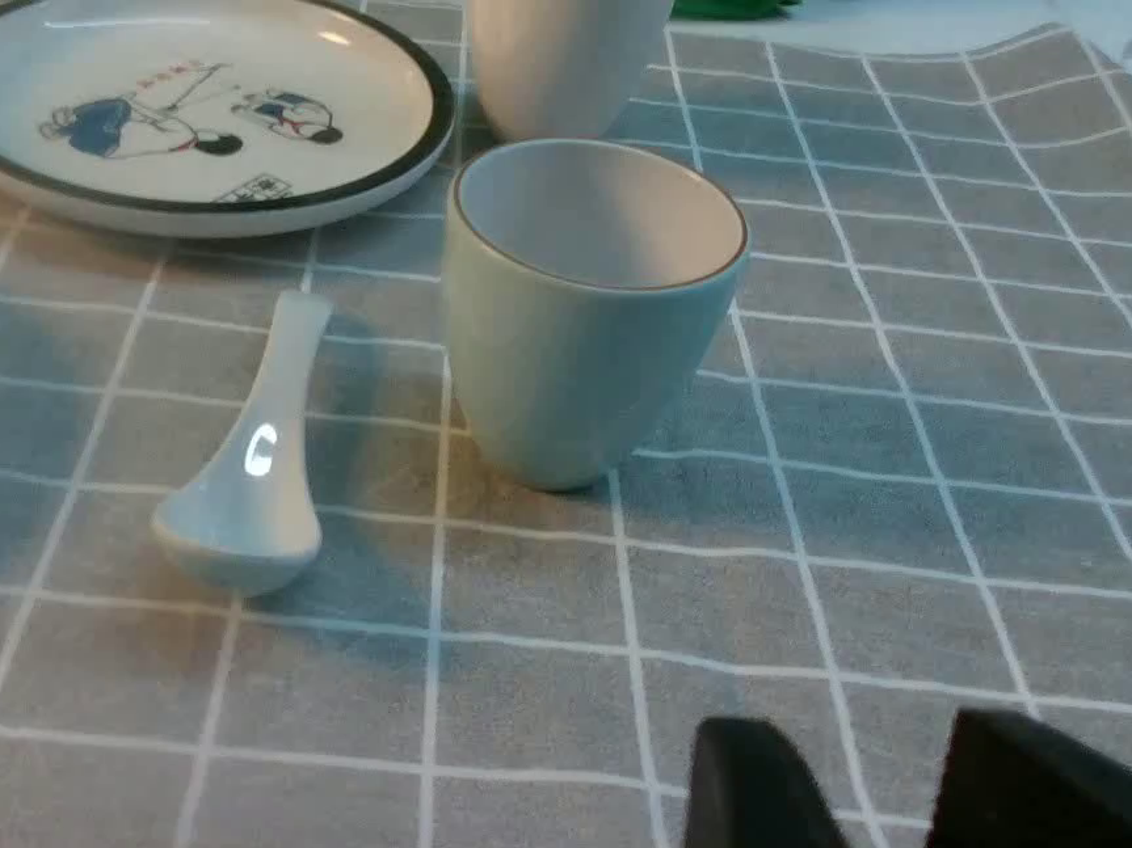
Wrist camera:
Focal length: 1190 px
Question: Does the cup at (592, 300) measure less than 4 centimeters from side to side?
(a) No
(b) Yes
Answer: (a) No

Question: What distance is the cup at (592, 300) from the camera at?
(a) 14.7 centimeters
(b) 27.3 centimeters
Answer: (b) 27.3 centimeters

